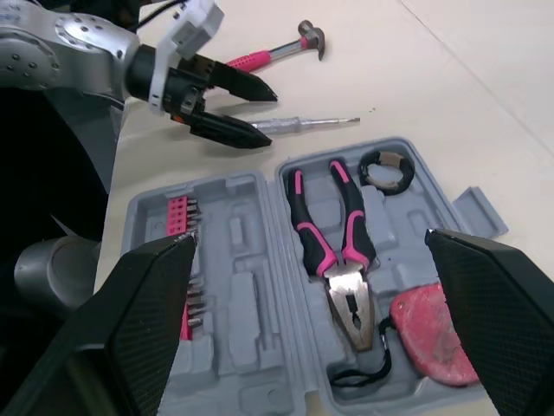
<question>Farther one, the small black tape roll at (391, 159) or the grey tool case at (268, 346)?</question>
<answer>the small black tape roll</answer>
